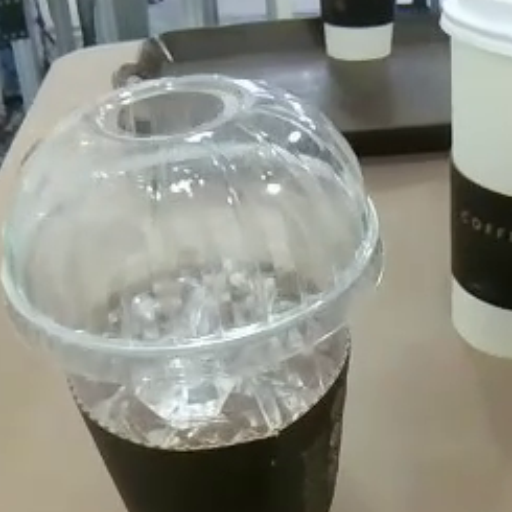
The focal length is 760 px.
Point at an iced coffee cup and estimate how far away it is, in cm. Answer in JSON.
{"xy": [191, 237], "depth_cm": 14.9}
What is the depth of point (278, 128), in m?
0.158
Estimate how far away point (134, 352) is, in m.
0.147
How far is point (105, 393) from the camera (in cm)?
16.5
